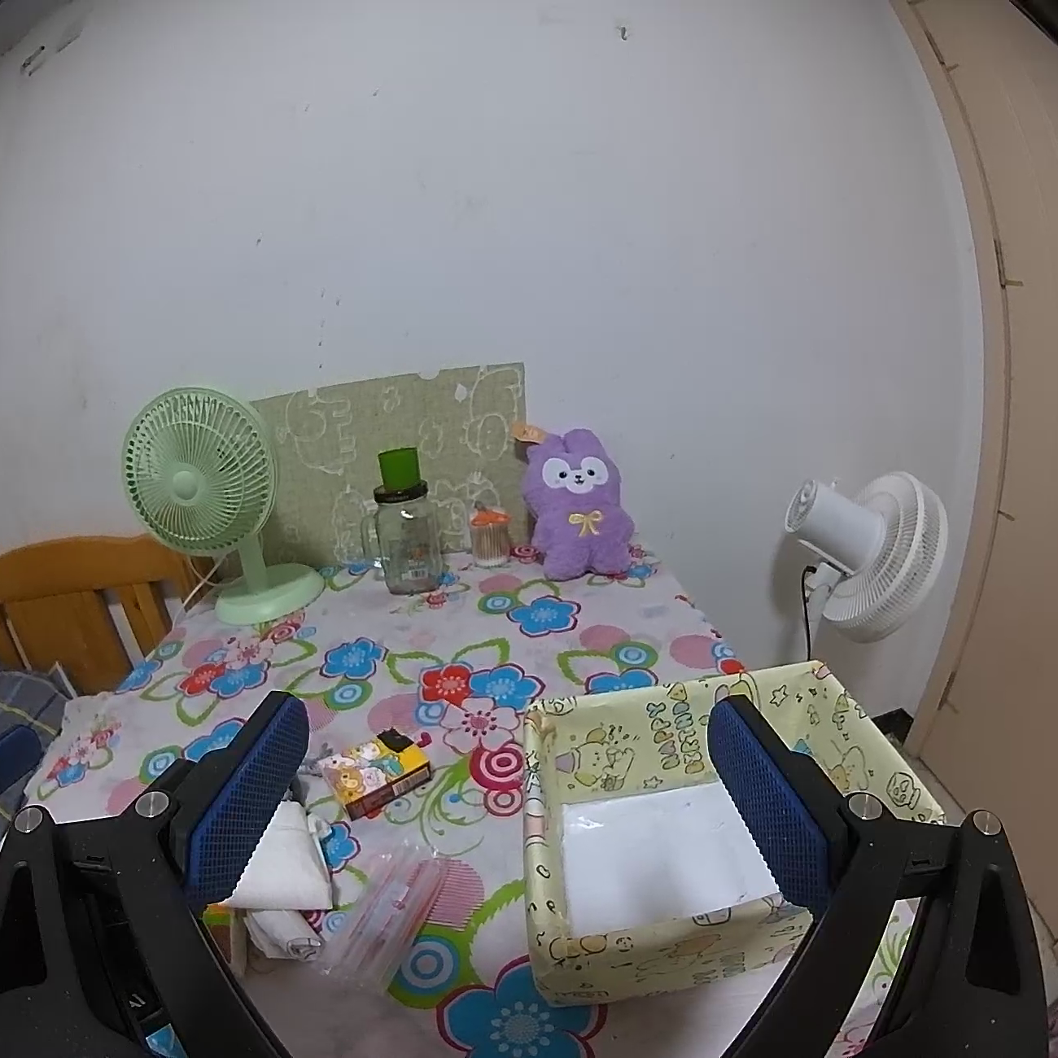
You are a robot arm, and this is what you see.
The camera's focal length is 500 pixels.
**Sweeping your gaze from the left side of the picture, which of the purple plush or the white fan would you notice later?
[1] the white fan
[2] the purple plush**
1

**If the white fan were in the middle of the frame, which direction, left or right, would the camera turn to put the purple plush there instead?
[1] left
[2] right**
1

